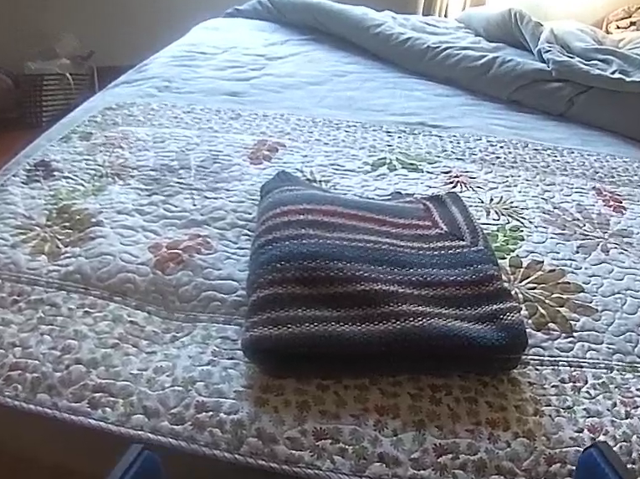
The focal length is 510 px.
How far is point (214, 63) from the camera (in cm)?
118.2
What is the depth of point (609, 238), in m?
0.664
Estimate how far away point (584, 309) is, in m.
0.523
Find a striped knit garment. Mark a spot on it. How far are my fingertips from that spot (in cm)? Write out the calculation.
Where the fingertips would meet: pixel (367, 435), depth ≈ 13.1 cm
Striped knit garment: pixel (382, 282), depth ≈ 45.0 cm
Ahead = object depth - fingertip depth = 45.0 - 13.1 = 31.9 cm
Right of the fingertips ≈ 1.3 cm
Down from the fingertips ≈ -5.1 cm
Straight-line distance = sqrt(ahead^2 + right^2 + down^2) = sqrt(31.9^2 + 1.3^2 + (-5.1)^2) = 32.3 cm
